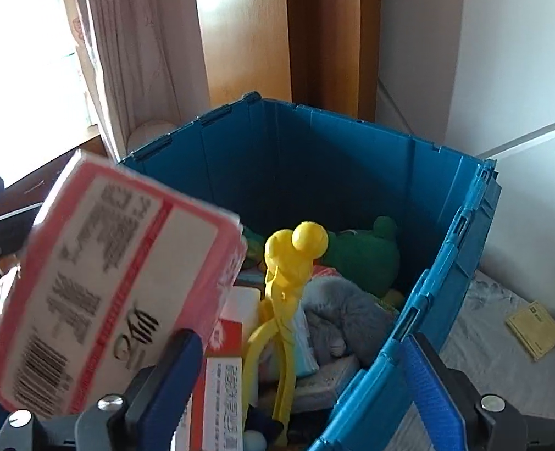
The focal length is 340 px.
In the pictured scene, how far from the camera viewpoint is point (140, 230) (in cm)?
11.3

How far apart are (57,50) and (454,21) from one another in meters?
1.47

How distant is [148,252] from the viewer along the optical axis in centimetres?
11.2

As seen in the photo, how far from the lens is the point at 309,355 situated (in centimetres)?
27.7

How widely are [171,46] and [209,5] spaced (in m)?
0.66

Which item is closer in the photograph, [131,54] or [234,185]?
[234,185]

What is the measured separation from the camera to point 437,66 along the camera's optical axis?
0.50 metres

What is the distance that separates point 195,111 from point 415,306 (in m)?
1.29

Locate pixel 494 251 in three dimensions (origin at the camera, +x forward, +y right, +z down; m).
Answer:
(0.579, 0.436, 0.046)

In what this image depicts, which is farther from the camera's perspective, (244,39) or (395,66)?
(244,39)

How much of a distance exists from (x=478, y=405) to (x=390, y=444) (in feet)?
1.39

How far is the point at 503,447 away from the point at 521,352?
0.58m

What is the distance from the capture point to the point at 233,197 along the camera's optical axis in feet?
1.88

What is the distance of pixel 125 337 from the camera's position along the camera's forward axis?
102 mm

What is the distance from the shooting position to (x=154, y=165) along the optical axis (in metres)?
0.44

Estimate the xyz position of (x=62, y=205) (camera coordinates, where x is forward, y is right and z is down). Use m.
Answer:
(0.106, -0.079, -0.008)

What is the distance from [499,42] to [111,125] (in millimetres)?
1150

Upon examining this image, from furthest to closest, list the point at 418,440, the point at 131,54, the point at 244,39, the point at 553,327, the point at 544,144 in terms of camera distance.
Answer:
the point at 131,54, the point at 244,39, the point at 553,327, the point at 544,144, the point at 418,440

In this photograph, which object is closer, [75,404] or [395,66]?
[75,404]

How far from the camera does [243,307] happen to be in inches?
10.38

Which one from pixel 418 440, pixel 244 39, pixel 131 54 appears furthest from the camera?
pixel 131 54

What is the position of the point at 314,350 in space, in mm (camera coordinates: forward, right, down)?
(291, 33, 114)

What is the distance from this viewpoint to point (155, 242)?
0.11 m
